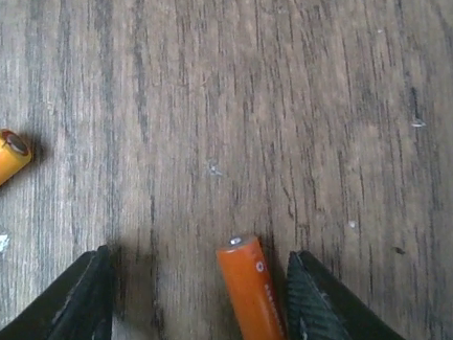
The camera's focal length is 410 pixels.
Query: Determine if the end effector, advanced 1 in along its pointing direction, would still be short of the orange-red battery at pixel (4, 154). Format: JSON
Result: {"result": false}
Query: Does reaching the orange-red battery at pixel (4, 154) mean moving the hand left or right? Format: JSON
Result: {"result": "left"}
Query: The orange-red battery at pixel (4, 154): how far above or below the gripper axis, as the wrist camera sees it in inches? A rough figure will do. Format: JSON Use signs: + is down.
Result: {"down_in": -1}
